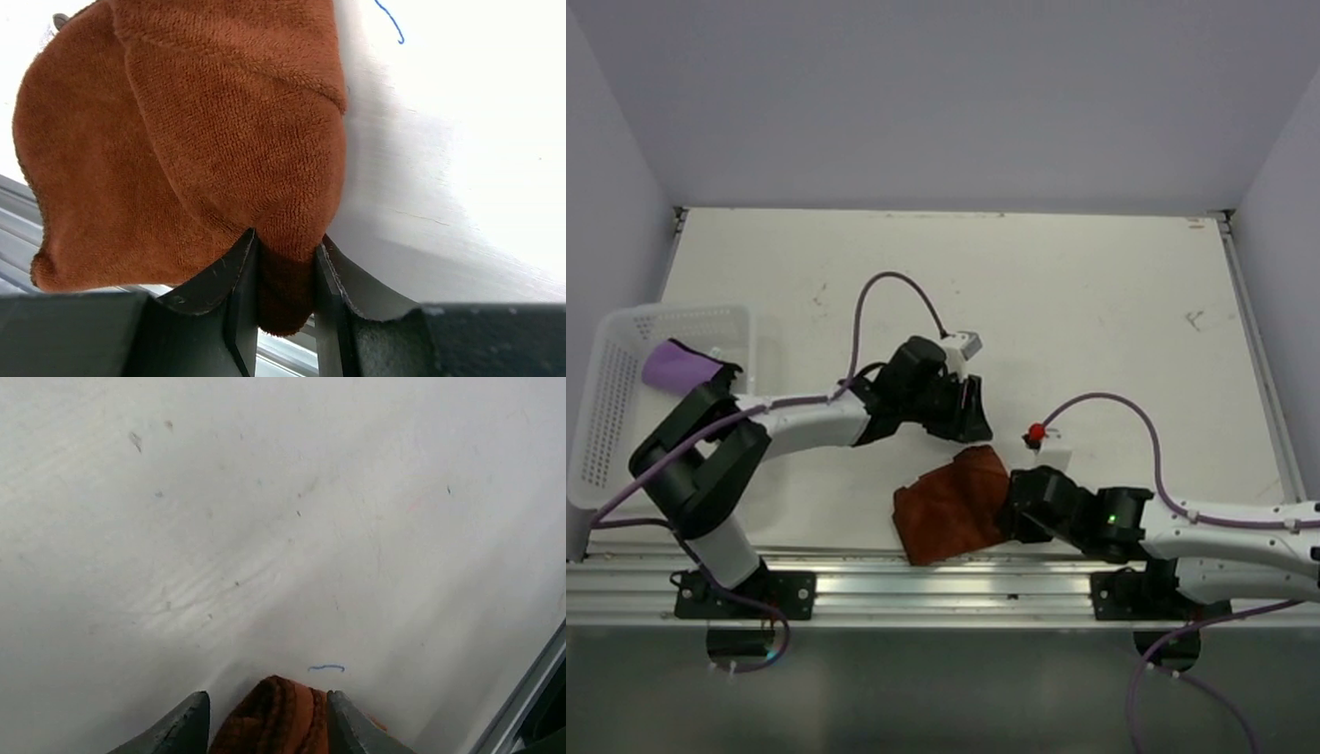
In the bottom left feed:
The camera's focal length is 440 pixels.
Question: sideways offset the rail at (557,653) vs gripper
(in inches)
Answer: Right 9 inches.

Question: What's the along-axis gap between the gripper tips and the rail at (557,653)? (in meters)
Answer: Approximately 0.14 meters.

